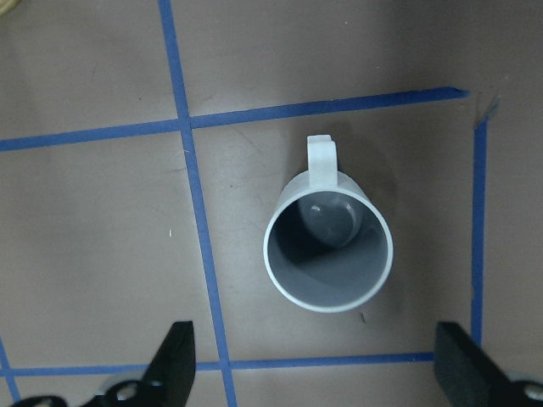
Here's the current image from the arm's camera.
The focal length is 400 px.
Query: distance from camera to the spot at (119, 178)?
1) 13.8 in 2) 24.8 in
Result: 1
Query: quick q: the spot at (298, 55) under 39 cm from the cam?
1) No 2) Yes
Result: 2
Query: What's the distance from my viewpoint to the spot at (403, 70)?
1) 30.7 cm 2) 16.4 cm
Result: 1
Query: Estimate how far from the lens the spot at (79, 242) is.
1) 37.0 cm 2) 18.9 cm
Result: 1
